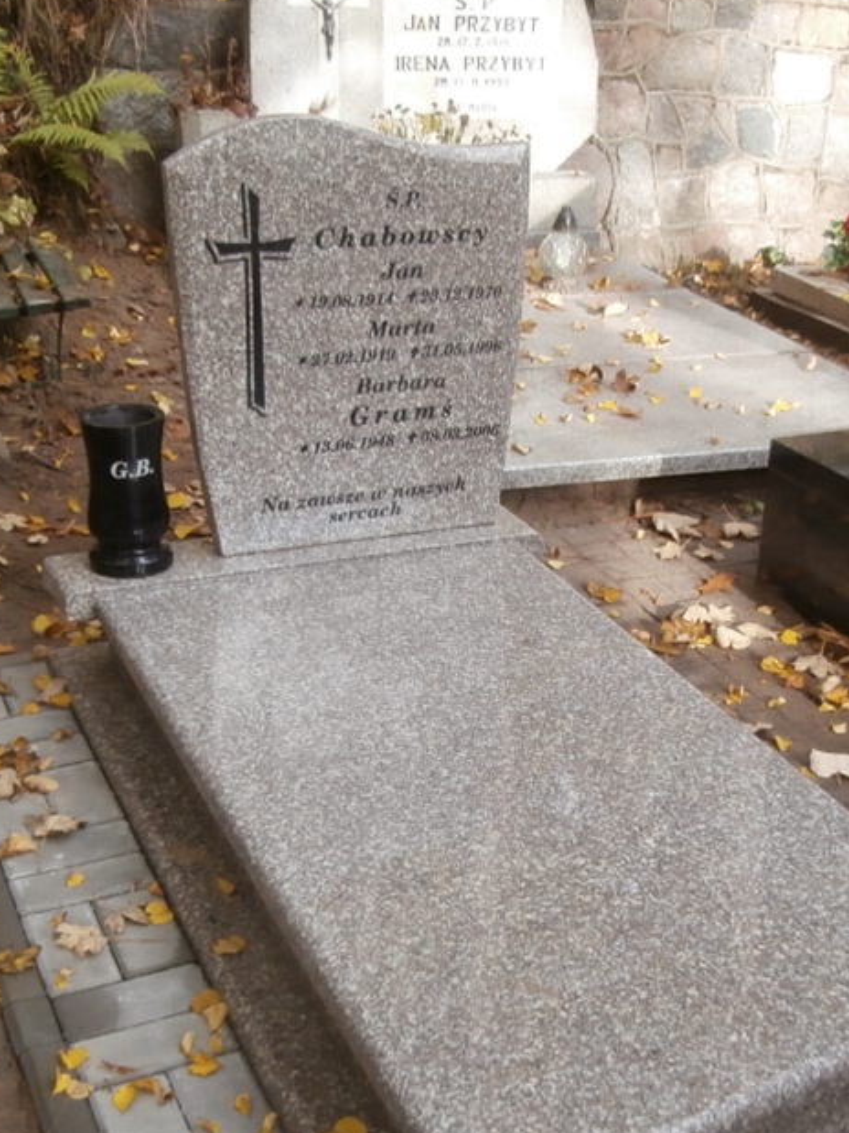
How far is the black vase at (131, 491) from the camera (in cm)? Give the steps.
Edge pixels: (122, 402), (133, 579)
Real size ≈ 31.1 cm
Apparent size = sqrt((133 - 122)^2 + (579 - 402)^2) = 177 px
Focal length ≈ 1620 px
Distance from the camera = focal length * real size / apparent size = 1620 * 31.1 / 177 = 284.6 cm
